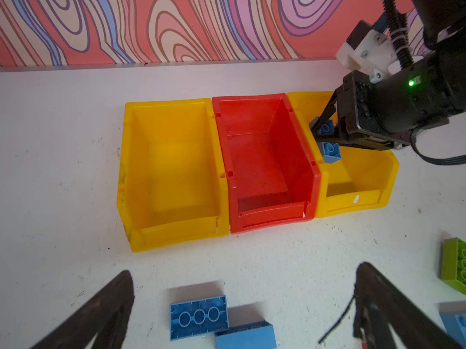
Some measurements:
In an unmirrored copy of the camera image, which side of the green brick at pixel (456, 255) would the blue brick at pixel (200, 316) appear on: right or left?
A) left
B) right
A
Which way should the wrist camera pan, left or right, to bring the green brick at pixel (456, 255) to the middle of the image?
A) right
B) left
A
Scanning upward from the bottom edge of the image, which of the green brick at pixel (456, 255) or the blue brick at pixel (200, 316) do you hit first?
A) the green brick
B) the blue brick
B
